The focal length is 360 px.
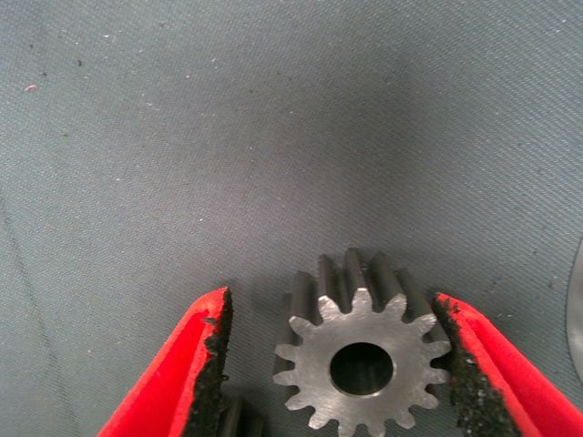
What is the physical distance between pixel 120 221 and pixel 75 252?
19mm

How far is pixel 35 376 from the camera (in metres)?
0.122

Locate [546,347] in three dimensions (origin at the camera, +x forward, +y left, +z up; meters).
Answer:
(0.108, -0.077, -0.038)

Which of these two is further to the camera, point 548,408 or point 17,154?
point 17,154

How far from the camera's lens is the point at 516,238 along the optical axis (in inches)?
3.87

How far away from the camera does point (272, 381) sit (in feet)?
0.378

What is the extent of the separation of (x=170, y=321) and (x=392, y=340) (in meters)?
0.070

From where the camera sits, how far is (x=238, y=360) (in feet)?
0.374

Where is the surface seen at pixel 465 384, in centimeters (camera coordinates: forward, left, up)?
(7.3, -3.5, -3.3)

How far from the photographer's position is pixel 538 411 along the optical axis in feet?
0.199

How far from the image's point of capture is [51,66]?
3.58 inches

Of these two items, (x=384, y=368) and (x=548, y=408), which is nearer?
(x=548, y=408)

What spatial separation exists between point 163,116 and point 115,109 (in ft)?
0.043

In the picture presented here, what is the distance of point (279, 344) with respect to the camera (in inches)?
3.10

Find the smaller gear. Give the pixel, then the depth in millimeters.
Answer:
(357, 365), 85 millimeters

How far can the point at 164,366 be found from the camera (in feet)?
0.219

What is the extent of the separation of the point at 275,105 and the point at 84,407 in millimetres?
123
